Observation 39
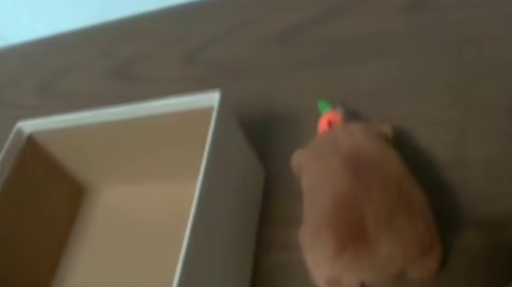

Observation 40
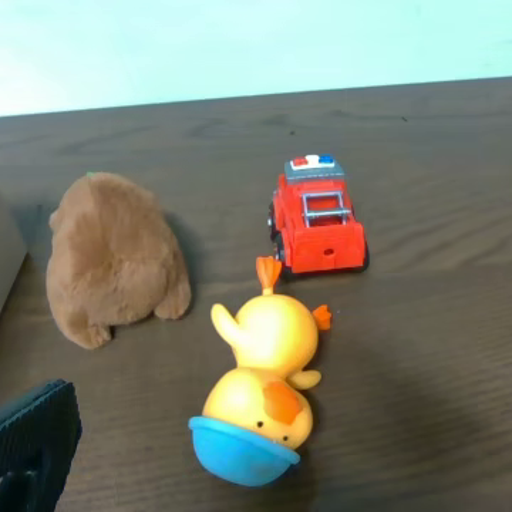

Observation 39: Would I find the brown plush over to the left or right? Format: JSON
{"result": "right"}
